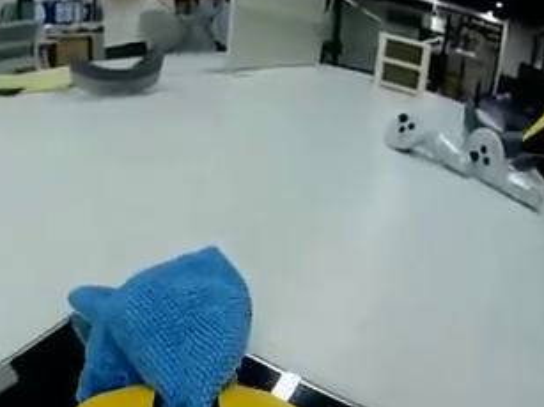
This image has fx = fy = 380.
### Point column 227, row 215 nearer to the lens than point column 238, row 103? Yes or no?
yes

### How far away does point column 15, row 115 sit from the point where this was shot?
42.2 cm

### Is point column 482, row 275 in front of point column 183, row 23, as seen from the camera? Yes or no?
yes

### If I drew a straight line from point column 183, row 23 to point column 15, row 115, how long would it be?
113.4 cm

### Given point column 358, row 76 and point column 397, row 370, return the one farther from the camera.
point column 358, row 76

